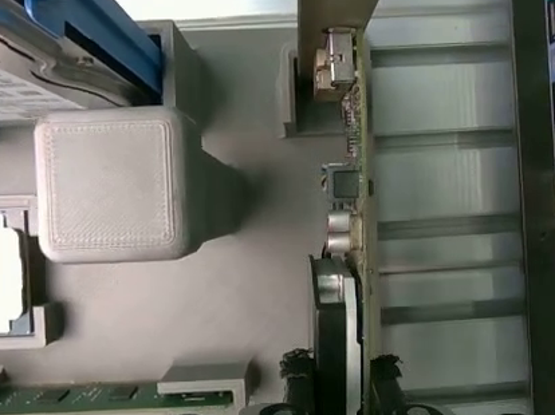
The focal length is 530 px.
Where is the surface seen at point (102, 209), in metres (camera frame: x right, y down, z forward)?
(-0.032, 0.000, 0.100)

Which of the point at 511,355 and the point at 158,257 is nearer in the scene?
the point at 158,257

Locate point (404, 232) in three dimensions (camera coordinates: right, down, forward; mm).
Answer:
(59, 11, 240)

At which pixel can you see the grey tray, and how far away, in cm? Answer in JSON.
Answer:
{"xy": [244, 291], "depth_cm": 23.8}

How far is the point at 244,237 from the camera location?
23.8 centimetres

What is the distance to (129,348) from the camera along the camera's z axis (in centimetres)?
24.0

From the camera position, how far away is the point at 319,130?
9.27 inches

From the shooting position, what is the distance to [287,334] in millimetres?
237

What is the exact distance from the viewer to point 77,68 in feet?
0.506

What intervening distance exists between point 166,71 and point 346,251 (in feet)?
0.325

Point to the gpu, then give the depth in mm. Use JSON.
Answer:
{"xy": [342, 291], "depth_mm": 142}

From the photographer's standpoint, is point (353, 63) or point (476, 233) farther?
point (476, 233)

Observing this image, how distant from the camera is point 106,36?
0.506 feet

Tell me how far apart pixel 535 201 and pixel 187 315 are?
163mm

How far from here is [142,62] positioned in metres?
0.185

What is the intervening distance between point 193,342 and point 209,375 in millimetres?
22

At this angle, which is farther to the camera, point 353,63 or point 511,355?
point 511,355

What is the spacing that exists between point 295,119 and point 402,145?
0.052 meters

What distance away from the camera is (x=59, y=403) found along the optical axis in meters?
0.221
